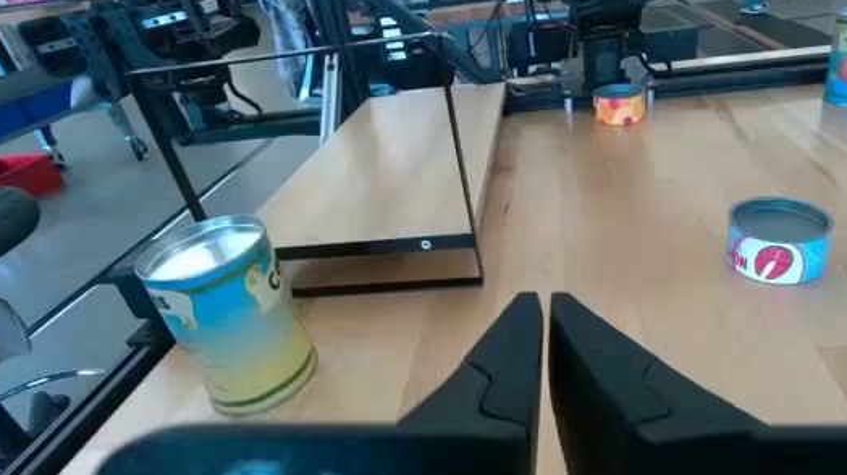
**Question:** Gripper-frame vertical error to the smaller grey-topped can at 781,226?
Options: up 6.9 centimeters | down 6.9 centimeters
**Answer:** down 6.9 centimeters

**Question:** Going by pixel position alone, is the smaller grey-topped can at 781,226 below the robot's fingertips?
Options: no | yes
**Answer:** no

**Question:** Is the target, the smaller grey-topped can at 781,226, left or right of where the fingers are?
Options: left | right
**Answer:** right

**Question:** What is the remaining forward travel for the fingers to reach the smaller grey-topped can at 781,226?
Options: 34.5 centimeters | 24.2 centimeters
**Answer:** 24.2 centimeters

